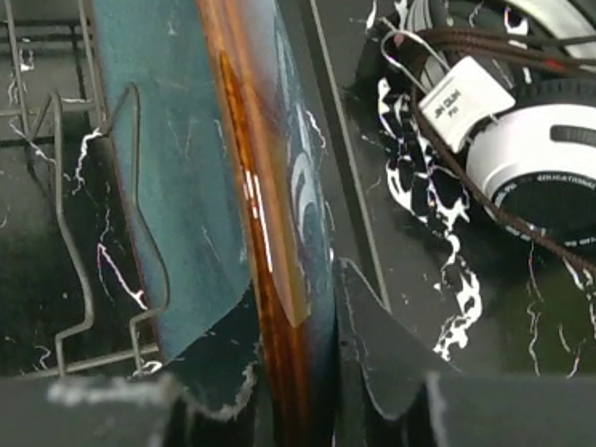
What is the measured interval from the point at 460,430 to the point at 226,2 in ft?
0.236

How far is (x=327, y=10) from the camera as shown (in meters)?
0.361

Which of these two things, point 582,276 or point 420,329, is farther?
point 582,276

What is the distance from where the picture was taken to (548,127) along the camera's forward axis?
0.299m

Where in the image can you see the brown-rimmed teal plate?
(183, 88)

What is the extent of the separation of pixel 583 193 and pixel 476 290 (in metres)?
0.087

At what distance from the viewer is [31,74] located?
292 millimetres

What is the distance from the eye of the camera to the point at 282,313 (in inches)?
3.69

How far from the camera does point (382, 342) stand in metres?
0.094

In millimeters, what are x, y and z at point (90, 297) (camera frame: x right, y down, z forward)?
(-91, 32, 280)

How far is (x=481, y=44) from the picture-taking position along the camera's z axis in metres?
0.316

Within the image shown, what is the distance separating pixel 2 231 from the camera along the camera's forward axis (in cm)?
27.6

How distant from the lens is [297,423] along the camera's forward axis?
94 mm

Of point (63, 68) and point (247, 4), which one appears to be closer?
point (247, 4)

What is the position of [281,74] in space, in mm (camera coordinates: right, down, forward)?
(-3, -25, 105)

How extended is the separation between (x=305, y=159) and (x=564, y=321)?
32.4cm

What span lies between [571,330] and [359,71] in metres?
0.204
